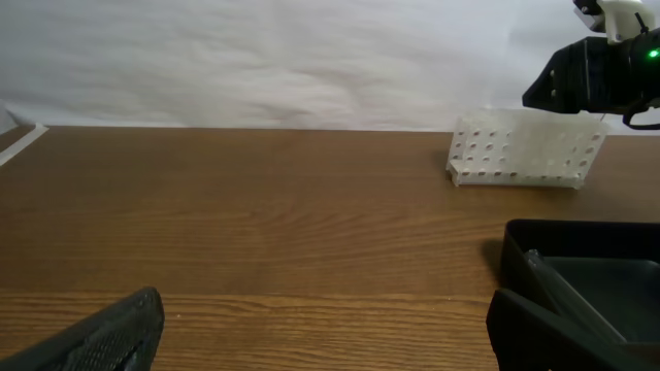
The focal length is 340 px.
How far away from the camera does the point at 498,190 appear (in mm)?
458

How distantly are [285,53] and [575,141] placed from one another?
0.444m

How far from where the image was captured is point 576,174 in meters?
0.457

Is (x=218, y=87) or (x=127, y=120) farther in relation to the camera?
(x=127, y=120)

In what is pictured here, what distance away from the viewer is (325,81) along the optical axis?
1.914ft

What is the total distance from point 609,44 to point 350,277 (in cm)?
33.0

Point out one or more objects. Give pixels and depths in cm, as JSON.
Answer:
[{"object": "tray", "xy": [592, 270], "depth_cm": 32.7}, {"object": "rack", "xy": [526, 152], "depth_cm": 44.3}]

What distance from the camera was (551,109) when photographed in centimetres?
36.2

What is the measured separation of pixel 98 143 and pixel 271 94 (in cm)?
31.2

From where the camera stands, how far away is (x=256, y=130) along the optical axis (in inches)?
24.71

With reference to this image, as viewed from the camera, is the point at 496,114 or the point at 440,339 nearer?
the point at 440,339

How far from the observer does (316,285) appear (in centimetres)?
31.5

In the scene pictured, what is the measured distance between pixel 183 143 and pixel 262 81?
0.175 m

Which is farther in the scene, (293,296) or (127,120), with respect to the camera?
(127,120)

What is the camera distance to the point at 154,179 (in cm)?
47.5

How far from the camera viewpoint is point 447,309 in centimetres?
29.3

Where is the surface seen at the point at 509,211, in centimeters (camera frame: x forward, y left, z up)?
(41.6, -23.4, -3.2)

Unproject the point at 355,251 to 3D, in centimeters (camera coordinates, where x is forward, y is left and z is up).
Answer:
(35.4, -3.4, -6.9)
